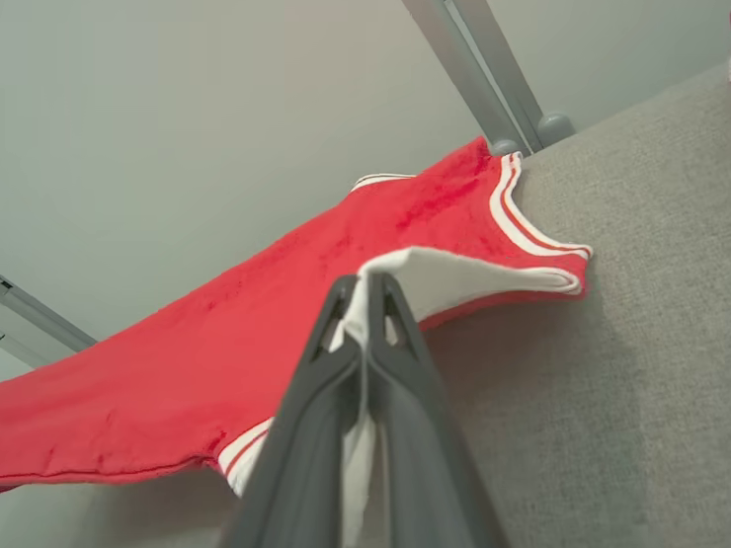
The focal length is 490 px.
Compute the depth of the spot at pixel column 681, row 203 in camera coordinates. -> 0.237 m
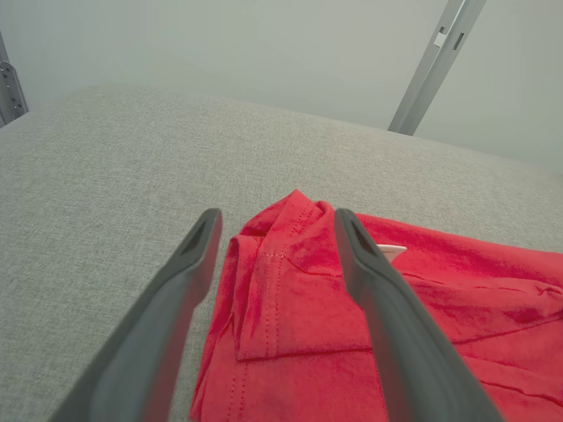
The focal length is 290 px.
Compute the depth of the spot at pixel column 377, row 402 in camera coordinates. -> 0.142 m
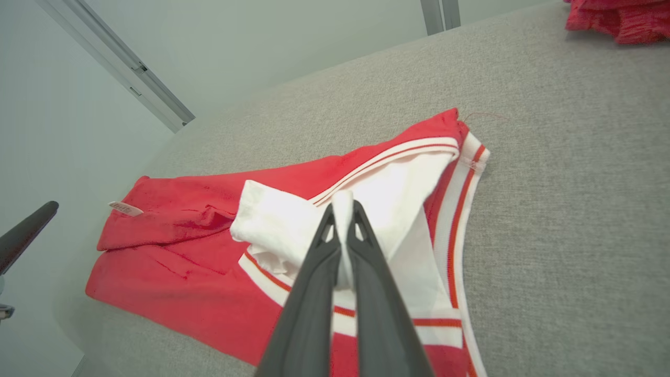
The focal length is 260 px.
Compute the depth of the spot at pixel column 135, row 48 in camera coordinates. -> 0.871 m
